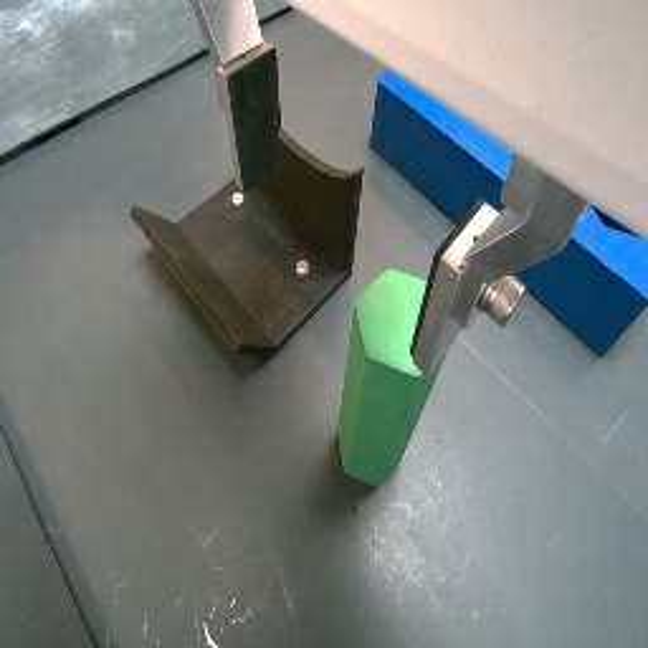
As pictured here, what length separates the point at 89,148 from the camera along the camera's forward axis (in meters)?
0.35

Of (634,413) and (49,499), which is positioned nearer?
(49,499)

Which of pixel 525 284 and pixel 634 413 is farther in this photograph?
pixel 525 284

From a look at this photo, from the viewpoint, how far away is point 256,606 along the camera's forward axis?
20.1 centimetres

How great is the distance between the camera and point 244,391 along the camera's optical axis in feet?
0.83

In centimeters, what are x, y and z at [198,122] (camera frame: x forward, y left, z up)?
(37.3, 11.2, 14.3)

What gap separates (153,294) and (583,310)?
0.985ft

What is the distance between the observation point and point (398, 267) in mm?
302

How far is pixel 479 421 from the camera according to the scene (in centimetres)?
24.8

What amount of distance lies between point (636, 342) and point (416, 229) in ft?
0.55

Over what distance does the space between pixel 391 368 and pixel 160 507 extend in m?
0.15

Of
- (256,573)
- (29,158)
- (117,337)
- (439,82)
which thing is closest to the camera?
(439,82)

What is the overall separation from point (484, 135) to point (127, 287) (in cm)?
27.9

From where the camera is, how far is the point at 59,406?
0.804 ft

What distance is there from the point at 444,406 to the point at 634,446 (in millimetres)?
118

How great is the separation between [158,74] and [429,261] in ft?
1.01

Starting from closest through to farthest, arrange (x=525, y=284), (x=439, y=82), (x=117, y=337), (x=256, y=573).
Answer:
1. (x=439, y=82)
2. (x=256, y=573)
3. (x=117, y=337)
4. (x=525, y=284)

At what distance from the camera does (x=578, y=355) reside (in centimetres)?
27.1

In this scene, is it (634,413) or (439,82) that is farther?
(634,413)

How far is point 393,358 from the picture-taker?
15.0 cm

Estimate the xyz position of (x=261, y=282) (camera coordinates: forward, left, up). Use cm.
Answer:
(28.3, 3.9, 2.2)

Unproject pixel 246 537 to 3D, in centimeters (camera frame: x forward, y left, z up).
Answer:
(21.5, 3.8, -8.8)

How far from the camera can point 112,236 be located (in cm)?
30.8
